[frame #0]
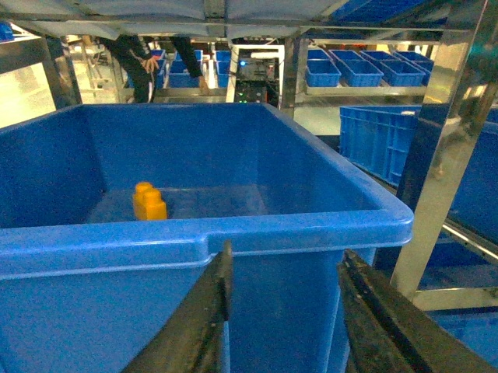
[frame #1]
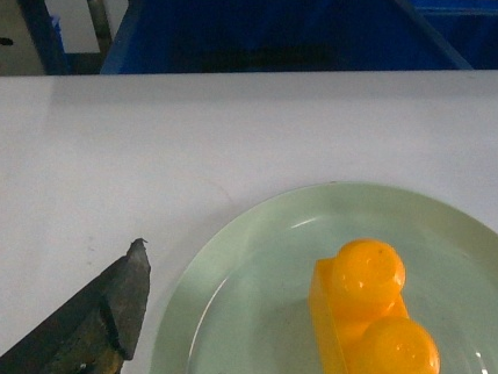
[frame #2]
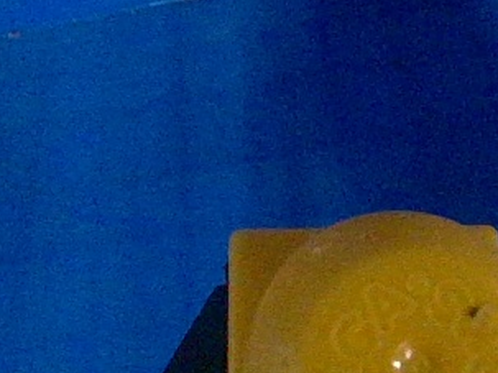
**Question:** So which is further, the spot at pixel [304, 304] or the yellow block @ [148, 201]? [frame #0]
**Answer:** The yellow block @ [148, 201]

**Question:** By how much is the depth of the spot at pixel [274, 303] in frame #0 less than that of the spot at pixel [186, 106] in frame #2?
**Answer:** 4.2 inches

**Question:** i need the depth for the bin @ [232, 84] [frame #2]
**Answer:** 11.5 inches

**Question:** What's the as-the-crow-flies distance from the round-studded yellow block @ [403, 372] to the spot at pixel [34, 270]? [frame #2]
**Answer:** 9.0 inches

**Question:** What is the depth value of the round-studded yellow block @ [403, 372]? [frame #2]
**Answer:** 2.5 inches

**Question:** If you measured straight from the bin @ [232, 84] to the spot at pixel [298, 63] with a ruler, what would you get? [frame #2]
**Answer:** 1.2 inches

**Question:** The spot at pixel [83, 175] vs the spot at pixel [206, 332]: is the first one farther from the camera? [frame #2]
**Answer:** Yes

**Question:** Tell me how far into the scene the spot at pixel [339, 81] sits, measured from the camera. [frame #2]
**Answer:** 11.2 inches

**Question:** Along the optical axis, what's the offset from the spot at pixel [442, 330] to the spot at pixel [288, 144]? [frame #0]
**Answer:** 12.8 inches

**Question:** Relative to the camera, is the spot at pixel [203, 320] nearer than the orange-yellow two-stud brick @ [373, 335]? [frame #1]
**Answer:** No

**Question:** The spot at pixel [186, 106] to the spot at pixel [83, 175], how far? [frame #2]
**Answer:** 2.1 inches

